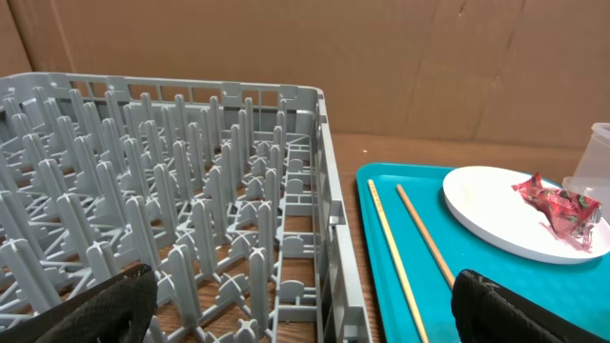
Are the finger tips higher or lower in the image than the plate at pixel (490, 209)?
Lower
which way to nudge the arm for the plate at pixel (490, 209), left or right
right
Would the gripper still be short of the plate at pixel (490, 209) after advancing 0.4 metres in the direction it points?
Nope
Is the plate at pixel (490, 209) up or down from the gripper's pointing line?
Down
